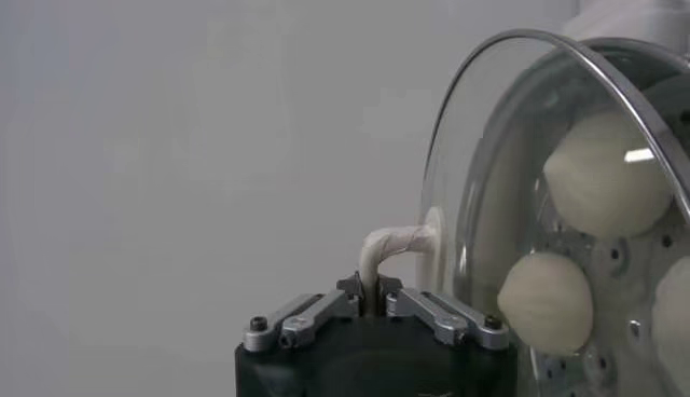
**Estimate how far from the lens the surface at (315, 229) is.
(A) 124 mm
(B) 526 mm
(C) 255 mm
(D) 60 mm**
B

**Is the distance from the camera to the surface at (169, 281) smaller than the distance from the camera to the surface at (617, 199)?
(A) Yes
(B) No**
B

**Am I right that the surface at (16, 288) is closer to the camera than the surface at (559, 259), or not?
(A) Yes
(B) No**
B

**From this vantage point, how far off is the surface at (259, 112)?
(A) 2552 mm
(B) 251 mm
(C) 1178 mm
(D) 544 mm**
D

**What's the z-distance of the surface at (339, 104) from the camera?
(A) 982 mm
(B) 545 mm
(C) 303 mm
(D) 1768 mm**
B

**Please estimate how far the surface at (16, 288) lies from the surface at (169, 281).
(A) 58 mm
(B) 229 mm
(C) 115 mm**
B

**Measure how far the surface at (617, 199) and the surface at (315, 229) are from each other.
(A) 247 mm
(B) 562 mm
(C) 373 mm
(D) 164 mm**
C

